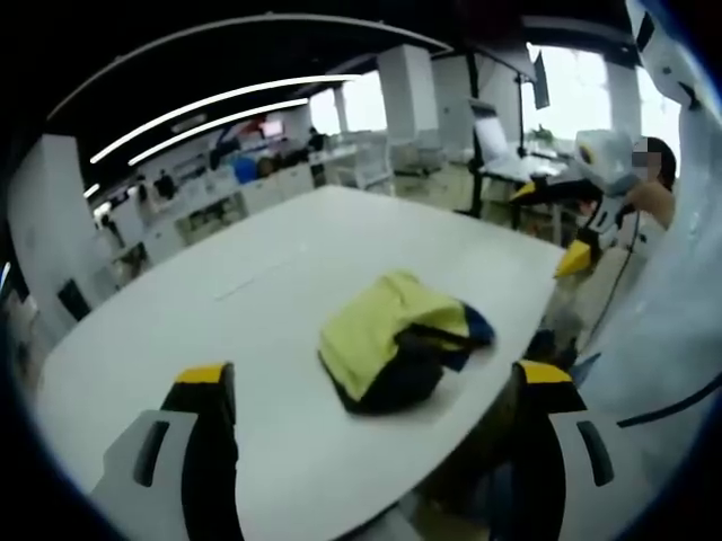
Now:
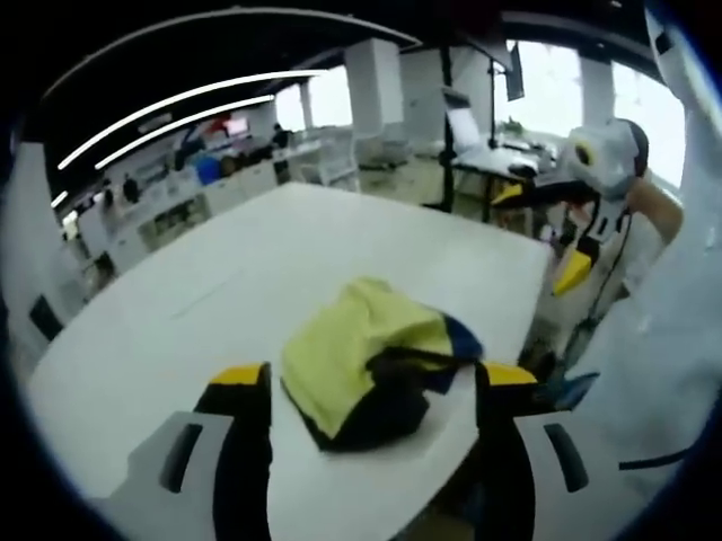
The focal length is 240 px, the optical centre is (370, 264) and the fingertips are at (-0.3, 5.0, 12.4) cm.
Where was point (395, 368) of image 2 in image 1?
[417, 345]
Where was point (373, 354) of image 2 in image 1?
[401, 330]
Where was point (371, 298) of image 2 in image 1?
[401, 287]
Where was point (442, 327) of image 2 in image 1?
[461, 313]
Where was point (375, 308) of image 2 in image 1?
[404, 295]
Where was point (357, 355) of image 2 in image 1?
[387, 332]
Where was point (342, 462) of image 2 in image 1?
[365, 424]
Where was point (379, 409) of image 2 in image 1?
[400, 377]
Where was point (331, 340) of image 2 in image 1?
[365, 320]
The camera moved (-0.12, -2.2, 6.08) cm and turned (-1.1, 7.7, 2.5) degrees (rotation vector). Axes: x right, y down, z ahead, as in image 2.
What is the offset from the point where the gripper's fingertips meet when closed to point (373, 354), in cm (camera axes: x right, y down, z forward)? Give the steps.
Same point in image 1: (401, 330)
Lens distortion: small
With the camera's turn undone = (401, 330) rotated by (1.1, -7.7, -2.5) degrees = (371, 324)
Disparity in y = 324 - 354 = -30 px
Pixels from centre = 324 - 264 = 60 px
Depth = (focal length * move down - pixels from centre * move ahead) / disparity = (240 * (-2.2) - 60 * 6.08) / (-30) = (-528 - 364.8) / (-30) = -892.8 / (-30) = 29.8 cm
Right of the camera ~ 0.5 cm
Down from the camera ~ 11.8 cm
Offset = (right, down, depth) - fingertips = (0.5, 11.8, 29.8) - (-0.3, 5.0, 12.4) = (0.8, 6.8, 17.4) cm
Between the fingers? no
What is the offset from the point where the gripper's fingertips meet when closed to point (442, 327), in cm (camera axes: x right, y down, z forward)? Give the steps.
Same point in image 1: (461, 313)
Lens distortion: small
With the camera's turn undone = (461, 313) rotated by (1.1, -7.7, -2.5) degrees = (427, 303)
Disparity in y = 303 - 327 = -24 px
Pixels from centre = 303 - 264 = 39 px
Depth = (focal length * move down - pixels from centre * move ahead) / disparity = (240 * (-2.2) - 39 * 6.08) / (-24) = (-528 - 237.12) / (-24) = -765.12 / (-24) = 31.9 cm
Right of the camera ~ 10.2 cm
Down from the camera ~ 8.9 cm
Offset = (right, down, depth) - fingertips = (10.2, 8.9, 31.9) - (-0.3, 5.0, 12.4) = (10.5, 3.9, 19.5) cm
Between the fingers? no
